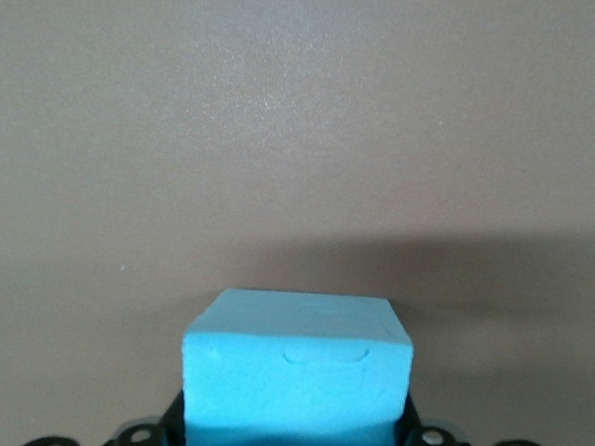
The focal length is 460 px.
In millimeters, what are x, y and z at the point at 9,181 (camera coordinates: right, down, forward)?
(-119, -17, 196)

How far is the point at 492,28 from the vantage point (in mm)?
159

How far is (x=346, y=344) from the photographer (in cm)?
11.4

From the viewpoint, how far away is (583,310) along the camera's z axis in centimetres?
16.3

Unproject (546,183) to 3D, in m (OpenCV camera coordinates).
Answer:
(0.092, -0.015, 0.161)

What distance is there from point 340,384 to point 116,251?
0.118 meters

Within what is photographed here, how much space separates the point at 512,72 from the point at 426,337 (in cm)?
10.4

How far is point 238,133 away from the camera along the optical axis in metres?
0.178

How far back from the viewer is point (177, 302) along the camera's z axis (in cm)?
19.0

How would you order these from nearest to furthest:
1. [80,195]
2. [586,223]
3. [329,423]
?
[329,423]
[586,223]
[80,195]

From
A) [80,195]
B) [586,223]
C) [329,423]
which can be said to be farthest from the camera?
[80,195]

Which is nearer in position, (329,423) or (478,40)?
(329,423)

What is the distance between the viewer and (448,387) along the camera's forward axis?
6.87 inches

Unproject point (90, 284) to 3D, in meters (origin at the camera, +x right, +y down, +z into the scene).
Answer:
(-0.086, 0.026, 0.195)

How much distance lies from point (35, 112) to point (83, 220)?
47mm

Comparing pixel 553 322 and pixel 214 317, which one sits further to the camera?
pixel 553 322

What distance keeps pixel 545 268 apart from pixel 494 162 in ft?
0.145

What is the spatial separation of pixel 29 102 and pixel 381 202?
0.147 m

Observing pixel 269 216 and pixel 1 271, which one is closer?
pixel 269 216

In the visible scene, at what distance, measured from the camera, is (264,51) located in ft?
0.569

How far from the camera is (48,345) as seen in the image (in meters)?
0.201

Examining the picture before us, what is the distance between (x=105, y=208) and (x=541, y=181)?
0.171 meters

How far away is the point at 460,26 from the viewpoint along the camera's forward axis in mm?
161
